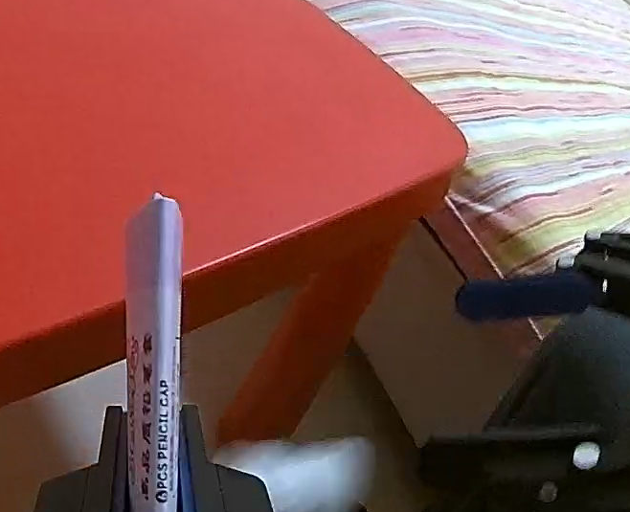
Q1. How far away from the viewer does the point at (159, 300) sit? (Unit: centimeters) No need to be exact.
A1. Approximately 8 cm.

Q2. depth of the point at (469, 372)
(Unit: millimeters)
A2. Approximately 597 mm.

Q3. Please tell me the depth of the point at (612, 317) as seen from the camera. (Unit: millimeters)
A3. Approximately 347 mm.

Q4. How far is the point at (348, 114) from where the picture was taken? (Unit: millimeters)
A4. Approximately 368 mm.

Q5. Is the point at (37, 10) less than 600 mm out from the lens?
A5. Yes.

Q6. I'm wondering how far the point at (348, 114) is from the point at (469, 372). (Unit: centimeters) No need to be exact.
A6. Approximately 34 cm.

